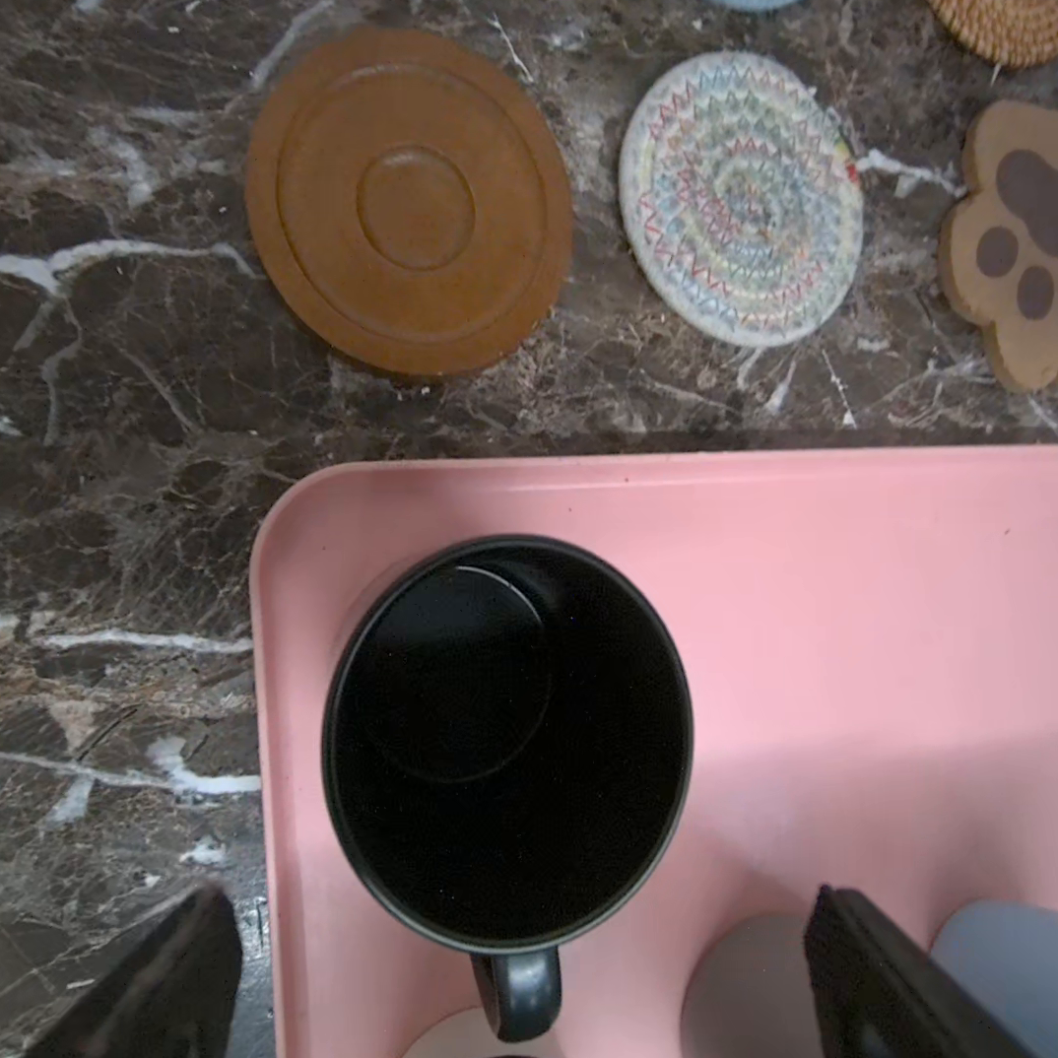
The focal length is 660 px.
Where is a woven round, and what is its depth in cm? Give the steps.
Position in the image: (741, 198)
Opposite edges: (741, 51), (741, 347)
Size in the image = 347 - 51 = 296 px
Physical size ≈ 10.9 cm
Depth = focal length · physical size / size in the image = 660 · 10.9 / 296 = 24.3 cm
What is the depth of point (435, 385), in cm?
23.4
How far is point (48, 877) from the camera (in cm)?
20.2
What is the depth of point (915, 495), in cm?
27.9
